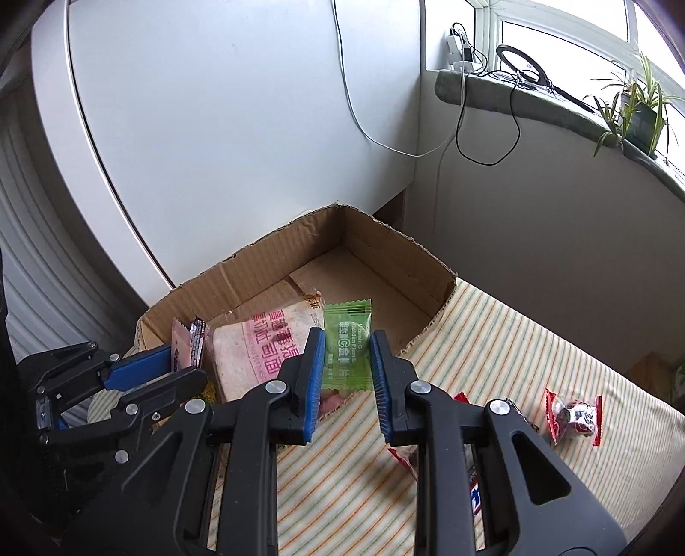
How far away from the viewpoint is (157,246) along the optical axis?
23.9cm

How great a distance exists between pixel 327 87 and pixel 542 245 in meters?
0.566

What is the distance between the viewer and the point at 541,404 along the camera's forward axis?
0.173 metres

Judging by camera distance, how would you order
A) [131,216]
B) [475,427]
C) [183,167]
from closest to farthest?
1. [475,427]
2. [131,216]
3. [183,167]

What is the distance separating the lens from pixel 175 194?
23.2 centimetres

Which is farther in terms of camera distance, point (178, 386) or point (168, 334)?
point (168, 334)

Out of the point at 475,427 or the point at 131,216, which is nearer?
the point at 475,427

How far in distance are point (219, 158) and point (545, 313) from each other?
0.809m

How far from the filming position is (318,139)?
14.10 inches

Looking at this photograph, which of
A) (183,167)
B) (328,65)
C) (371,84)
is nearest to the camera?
(183,167)

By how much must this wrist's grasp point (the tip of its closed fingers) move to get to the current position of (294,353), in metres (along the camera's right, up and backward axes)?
(-0.038, -0.025, -0.060)

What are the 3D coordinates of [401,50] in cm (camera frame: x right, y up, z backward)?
(11.4, 43.6, -37.9)

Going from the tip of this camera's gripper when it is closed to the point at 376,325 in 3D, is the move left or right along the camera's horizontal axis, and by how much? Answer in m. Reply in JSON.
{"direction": "right", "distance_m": 0.030}

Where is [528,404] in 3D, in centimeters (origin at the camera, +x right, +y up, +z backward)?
(17.0, -12.4, -17.7)

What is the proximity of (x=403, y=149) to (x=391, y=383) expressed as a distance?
586mm

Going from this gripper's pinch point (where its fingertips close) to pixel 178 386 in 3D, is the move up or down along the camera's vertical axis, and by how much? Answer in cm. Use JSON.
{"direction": "down", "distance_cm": 2.3}

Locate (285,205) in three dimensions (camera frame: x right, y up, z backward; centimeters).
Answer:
(-8.6, 9.5, -37.5)

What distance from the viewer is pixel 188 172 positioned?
23.3 cm

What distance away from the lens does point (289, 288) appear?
28.6cm

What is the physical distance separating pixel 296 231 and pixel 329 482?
243 millimetres

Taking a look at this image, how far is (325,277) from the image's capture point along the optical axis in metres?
0.293

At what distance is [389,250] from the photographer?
0.265 m

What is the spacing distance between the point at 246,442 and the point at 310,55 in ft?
1.283

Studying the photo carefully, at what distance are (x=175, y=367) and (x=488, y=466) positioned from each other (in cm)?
15.6

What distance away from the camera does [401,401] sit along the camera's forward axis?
0.073 metres

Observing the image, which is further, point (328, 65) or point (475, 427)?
point (328, 65)

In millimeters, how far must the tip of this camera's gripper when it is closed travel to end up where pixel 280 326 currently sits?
91
